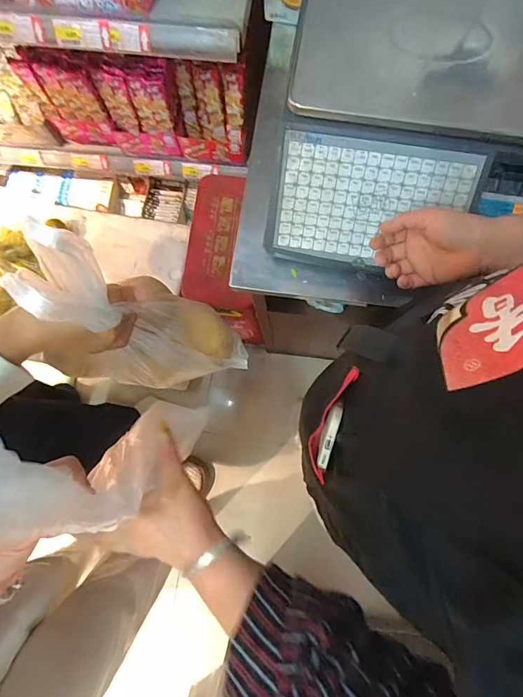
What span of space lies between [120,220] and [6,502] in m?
0.96

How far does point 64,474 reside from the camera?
31.7 cm

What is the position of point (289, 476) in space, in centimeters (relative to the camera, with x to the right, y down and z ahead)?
(8.3, 36.2, 115.8)

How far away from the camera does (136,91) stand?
78.0 cm

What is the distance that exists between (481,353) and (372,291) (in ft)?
1.26

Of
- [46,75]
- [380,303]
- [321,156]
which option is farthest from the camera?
[46,75]

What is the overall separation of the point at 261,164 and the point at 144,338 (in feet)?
1.15

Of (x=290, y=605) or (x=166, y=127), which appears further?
(x=166, y=127)

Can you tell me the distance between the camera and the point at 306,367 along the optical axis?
124.8 cm

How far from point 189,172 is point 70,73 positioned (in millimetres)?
298

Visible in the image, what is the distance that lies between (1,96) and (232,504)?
3.756ft

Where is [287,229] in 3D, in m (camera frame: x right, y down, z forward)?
(0.035, -0.161, 0.522)

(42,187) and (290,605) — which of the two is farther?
(42,187)

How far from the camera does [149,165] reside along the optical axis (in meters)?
0.96

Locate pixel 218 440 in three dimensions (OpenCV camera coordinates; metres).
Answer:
(-0.122, 0.265, 1.193)

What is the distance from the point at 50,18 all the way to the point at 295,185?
0.50m

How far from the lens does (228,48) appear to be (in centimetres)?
58.5

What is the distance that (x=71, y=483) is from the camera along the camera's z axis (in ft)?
1.03

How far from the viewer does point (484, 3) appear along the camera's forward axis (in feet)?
1.58

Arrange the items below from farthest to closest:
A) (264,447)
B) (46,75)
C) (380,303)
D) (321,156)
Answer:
(264,447) → (46,75) → (380,303) → (321,156)

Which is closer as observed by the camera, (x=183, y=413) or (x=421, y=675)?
(x=421, y=675)

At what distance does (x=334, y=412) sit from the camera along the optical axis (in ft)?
1.41

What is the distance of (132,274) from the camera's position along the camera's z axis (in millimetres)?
997
